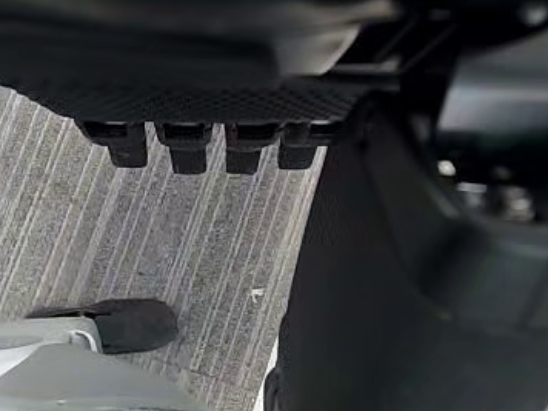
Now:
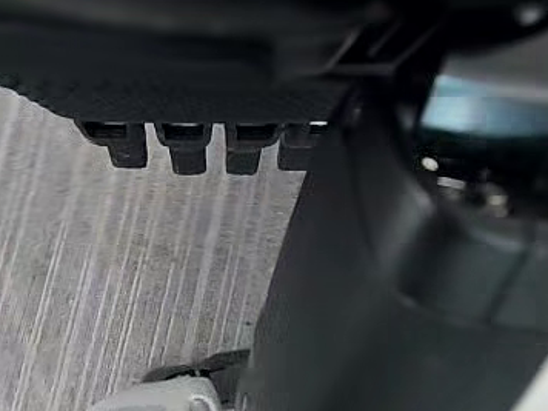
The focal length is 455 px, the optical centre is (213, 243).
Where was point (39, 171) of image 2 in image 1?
out of view
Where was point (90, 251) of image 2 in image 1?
out of view
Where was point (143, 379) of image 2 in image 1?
[25, 316]
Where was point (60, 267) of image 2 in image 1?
out of view
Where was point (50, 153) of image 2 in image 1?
out of view
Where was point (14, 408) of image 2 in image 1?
out of view
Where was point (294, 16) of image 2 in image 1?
on the gripper
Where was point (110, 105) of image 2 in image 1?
on the gripper
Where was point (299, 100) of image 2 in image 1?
on the gripper
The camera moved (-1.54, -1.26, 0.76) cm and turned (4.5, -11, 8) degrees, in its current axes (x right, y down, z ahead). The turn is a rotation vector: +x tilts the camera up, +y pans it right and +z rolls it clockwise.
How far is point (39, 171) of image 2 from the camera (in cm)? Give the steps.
Same point in image 1: out of view, so can't triangulate
Depth by eye ≈ 62.4 cm
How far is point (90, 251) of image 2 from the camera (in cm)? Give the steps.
Same point in image 1: out of view, so can't triangulate
Depth by eye ≈ 60.6 cm
